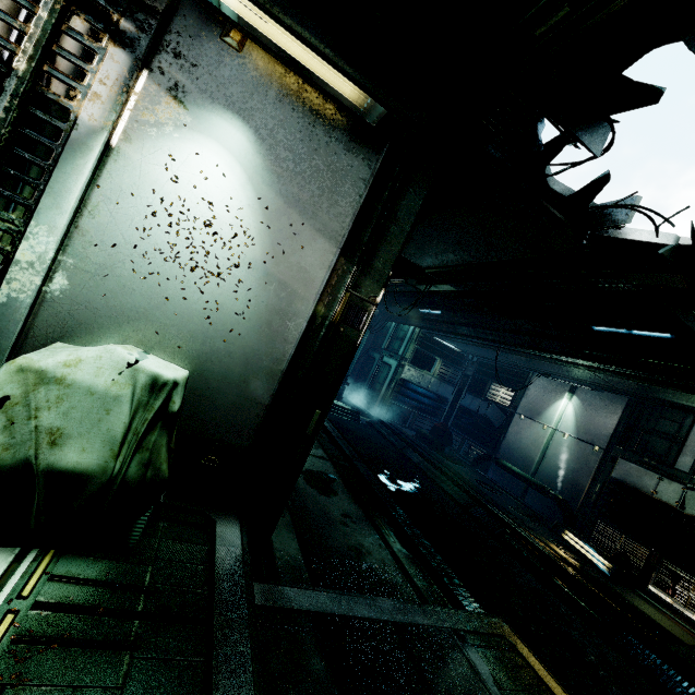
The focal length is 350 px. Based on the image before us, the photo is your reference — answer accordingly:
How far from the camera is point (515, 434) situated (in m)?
13.1

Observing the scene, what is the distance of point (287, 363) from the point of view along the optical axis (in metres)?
2.73

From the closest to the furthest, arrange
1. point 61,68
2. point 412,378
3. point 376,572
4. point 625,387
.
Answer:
point 61,68 < point 376,572 < point 625,387 < point 412,378

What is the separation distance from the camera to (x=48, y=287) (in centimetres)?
215

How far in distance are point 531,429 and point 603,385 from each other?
3.12 meters

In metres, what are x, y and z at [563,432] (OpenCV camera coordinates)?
(7.18, 2.83, 11.62)

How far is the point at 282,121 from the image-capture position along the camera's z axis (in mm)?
2446

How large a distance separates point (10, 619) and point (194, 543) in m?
0.92

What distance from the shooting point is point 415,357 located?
51.8 ft

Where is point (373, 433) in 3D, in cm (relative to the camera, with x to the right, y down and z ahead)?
(106, 349, 1417)

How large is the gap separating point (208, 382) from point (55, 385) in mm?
963

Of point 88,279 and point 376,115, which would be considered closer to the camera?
point 88,279

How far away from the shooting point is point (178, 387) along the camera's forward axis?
1891mm

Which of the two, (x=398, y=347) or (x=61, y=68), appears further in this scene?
(x=398, y=347)

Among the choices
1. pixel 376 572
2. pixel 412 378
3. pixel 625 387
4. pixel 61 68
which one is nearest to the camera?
pixel 61 68

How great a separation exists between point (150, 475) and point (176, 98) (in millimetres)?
2289

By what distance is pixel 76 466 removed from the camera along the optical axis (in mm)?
1688

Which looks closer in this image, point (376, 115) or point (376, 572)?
point (376, 115)

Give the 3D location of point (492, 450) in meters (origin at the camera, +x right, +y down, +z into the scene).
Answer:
(5.70, 4.03, 13.73)

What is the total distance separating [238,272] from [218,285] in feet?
0.66

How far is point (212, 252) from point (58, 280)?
0.92 metres

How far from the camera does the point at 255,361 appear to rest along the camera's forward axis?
2642 millimetres

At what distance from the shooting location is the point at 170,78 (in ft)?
7.19
